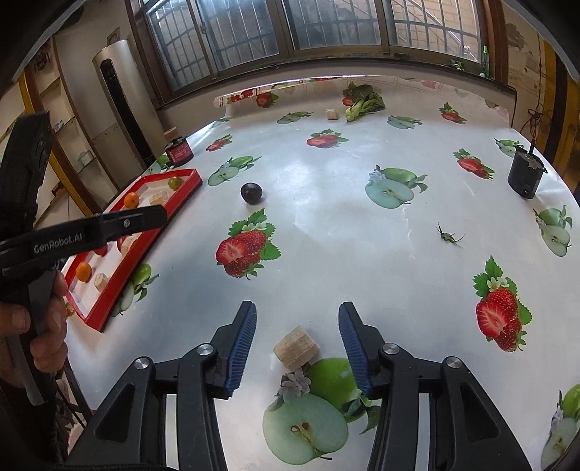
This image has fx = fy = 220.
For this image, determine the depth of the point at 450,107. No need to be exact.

Close to 39 cm.

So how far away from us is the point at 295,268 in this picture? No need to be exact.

Somewhere near 20 cm.

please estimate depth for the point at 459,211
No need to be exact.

Estimated at 21 cm.

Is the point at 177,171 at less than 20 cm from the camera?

no

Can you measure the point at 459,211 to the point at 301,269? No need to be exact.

That's roughly 20 cm.

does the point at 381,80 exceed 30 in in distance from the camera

no

